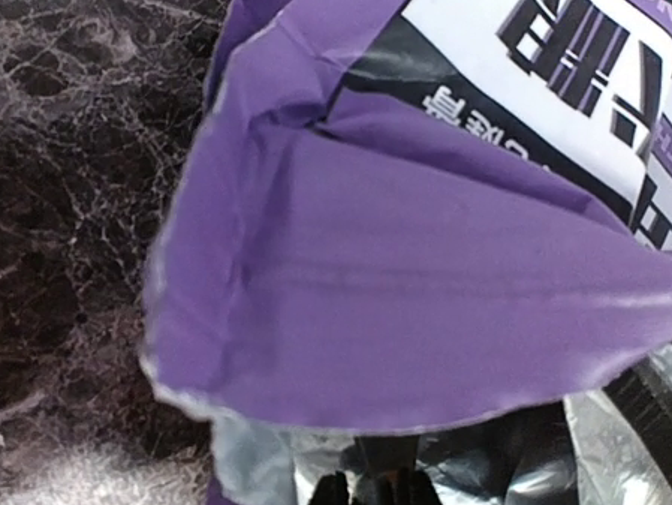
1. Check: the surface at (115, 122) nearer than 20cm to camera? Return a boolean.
true
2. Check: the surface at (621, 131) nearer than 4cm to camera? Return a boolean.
false
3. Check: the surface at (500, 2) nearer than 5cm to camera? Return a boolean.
false
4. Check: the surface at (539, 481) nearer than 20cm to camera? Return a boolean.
true
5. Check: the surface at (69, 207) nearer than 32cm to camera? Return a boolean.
true
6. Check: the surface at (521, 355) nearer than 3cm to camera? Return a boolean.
false
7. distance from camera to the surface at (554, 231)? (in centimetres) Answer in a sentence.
It's 6.0cm away.
